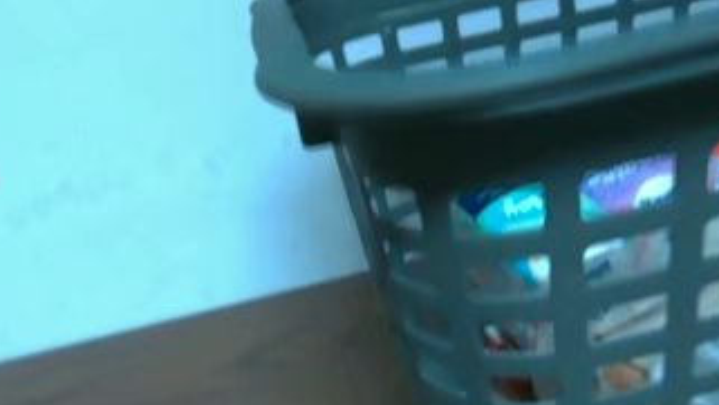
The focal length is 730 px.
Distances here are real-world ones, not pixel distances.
- what is distance between point (648, 372) and point (691, 271)
No need to be exact.
- 5cm.
- From this vantage point, how far off is point (623, 81)? No need to be exact.
- 18cm.
- distance from camera to point (648, 372)? No need to be exact.
- 24cm.
- Distance from point (113, 298) to point (617, 292)? No need to be exact.
- 53cm.
- I want to know how far point (108, 74) is from the camera. No need to be exact.
- 58cm.
- With point (691, 271) as zero, what's the depth of point (113, 298)? No need to be exact.
- 43cm.
